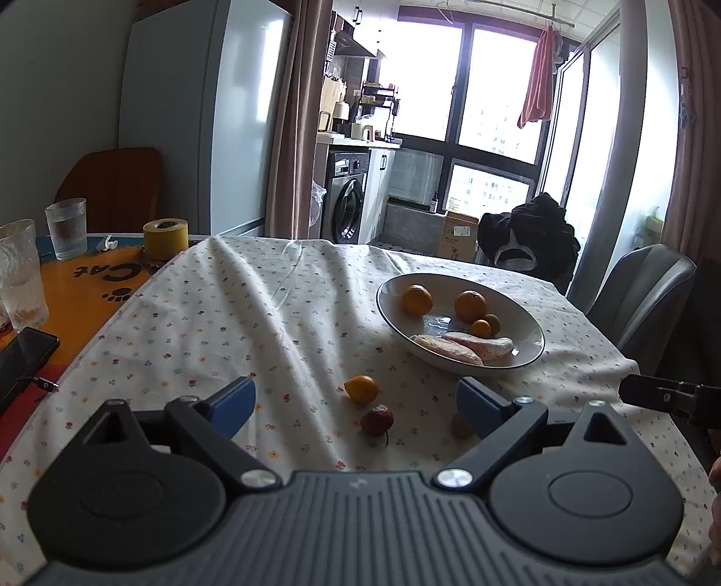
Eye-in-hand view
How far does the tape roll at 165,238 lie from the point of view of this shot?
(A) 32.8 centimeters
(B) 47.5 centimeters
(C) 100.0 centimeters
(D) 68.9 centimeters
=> (B)
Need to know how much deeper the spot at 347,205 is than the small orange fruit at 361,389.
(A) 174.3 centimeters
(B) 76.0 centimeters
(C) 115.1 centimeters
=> (A)
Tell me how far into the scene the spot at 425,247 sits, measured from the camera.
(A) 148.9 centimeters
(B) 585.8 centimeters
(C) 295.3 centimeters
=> (C)
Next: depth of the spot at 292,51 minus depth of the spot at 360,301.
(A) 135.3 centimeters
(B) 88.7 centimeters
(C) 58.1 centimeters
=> (C)
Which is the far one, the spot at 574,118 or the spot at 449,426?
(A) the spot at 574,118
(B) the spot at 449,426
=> (A)
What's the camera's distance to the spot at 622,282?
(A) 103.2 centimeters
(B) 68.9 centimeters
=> (A)
